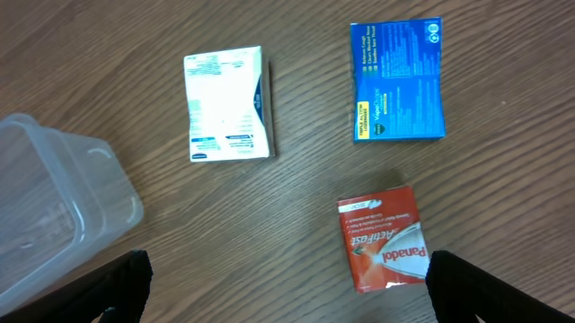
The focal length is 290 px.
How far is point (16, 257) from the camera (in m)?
0.362
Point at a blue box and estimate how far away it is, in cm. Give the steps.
Location: (398, 79)
Endpoints: (395, 21), (399, 140)
Size in the image = sqrt((399 - 395)^2 + (140 - 21)^2) = 119 px
True size ≈ 11.3 cm
Distance from the camera = focal length * true size / size in the image = 290 * 11.3 / 119 = 27.5 cm
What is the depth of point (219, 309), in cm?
32.0
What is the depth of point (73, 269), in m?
0.349
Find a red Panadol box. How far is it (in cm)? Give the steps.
Location: (386, 238)
Endpoints: (373, 193), (395, 286)
Size in the image = sqrt((395 - 373)^2 + (286 - 193)^2) = 96 px
True size ≈ 8.6 cm
Distance from the camera = focal length * true size / size in the image = 290 * 8.6 / 96 = 26.0 cm
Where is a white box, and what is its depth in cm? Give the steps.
Location: (226, 104)
Endpoints: (224, 50), (233, 160)
Size in the image = sqrt((233 - 224)^2 + (160 - 50)^2) = 110 px
True size ≈ 10.9 cm
Distance from the camera = focal length * true size / size in the image = 290 * 10.9 / 110 = 28.7 cm
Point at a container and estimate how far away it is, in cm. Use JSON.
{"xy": [54, 206], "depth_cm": 35.6}
